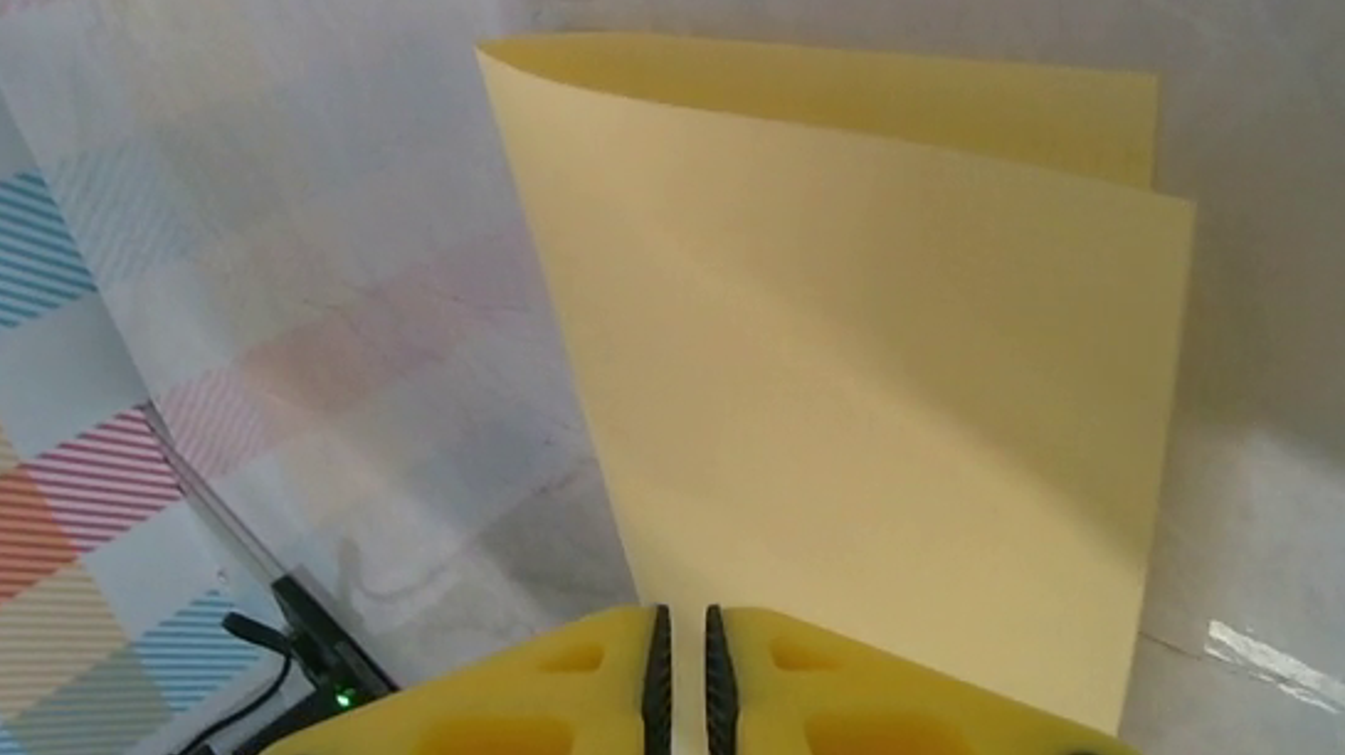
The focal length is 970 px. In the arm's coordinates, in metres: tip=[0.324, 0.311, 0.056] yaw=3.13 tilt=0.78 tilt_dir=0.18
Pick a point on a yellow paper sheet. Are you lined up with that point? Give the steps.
Yellow paper sheet: at (872, 358)
Going straight down, the gripper lands at: (927, 436)
Offset right in the image ≈ -0.008 m
Offset up in the image ≈ 0.008 m
Image right, in the arm's axes = (cos(yaw), sin(yaw)) = (cos(3.13), sin(3.13)) = (-1.000, 0.012)
Image up, in the arm's axes = (-sin(yaw), cos(yaw)) = (-0.012, -1.000)
Move = offset right × image right + offset up × image up = -0.008 × (-1.000, 0.012) + 0.008 × (-0.012, -1.000) = (0.008, -0.008) m
Target = tip + move = (0.324, 0.311) + (0.008, -0.008) = (0.332, 0.303) m
Length of the move = √(0.008² + (-0.008)²) = 0.011 m
Lined up (within 0.02 m)? 0.011 < 0.02, so yes
